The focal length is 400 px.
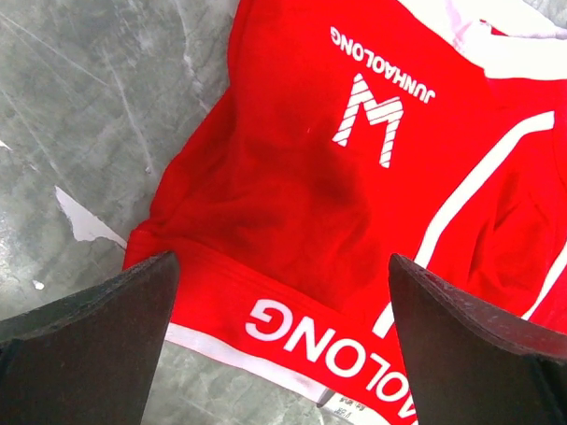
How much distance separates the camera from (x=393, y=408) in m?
0.226

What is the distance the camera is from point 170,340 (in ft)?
0.539

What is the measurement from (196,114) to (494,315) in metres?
0.114

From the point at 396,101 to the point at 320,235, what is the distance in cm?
6.7

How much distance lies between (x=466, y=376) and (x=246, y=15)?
5.00 inches

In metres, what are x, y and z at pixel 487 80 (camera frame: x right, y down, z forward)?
(0.099, -0.064, 0.191)

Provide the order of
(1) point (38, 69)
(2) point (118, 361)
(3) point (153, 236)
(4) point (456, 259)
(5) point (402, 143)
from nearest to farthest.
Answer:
(2) point (118, 361) → (1) point (38, 69) → (3) point (153, 236) → (5) point (402, 143) → (4) point (456, 259)

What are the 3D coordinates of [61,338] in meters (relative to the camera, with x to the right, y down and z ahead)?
(-0.043, 0.024, 0.079)

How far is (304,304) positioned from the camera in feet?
0.593

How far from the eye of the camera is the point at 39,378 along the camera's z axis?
72 mm

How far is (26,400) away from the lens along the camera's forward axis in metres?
0.069

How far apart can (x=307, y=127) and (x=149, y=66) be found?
59 mm

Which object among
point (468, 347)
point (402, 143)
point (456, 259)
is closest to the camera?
point (468, 347)

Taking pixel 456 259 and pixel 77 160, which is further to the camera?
pixel 456 259

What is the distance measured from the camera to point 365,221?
18.1 cm

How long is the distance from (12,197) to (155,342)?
0.065 metres

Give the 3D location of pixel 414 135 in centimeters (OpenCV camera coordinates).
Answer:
(5.9, -3.5, 18.1)

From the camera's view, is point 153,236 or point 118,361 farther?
point 153,236

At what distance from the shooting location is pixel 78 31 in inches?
4.94

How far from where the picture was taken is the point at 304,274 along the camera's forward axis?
0.176 metres

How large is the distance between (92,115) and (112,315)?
0.069 metres

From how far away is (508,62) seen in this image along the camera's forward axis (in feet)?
0.637

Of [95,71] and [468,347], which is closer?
[468,347]
